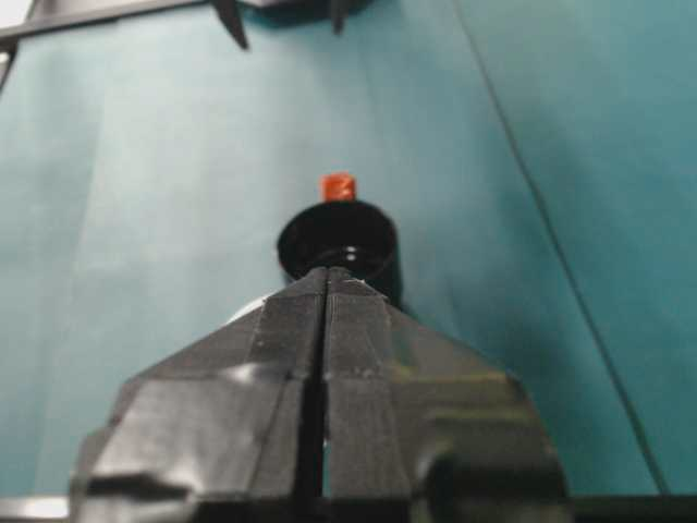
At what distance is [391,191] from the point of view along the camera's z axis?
20.05 inches

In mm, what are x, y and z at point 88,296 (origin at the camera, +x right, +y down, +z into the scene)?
(-192, 3, 477)

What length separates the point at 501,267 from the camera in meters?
0.448

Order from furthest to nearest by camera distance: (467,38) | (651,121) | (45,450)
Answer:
(467,38)
(651,121)
(45,450)

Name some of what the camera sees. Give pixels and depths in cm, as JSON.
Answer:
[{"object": "holder", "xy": [339, 248], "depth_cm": 44.7}]

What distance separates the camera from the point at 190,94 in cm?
63.4

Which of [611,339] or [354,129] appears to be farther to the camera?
[354,129]

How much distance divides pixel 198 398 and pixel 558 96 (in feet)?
1.831

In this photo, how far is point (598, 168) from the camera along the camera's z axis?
0.499 meters

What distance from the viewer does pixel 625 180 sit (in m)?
0.488

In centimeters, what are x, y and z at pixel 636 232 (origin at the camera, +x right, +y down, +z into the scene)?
(18.3, -4.1, 45.3)

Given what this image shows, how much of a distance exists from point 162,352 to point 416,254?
17.9 centimetres

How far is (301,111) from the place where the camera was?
0.592 metres

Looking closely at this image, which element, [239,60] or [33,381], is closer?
[33,381]

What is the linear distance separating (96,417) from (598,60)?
0.495 m

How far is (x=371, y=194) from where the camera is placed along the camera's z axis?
0.510m

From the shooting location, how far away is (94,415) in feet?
1.347
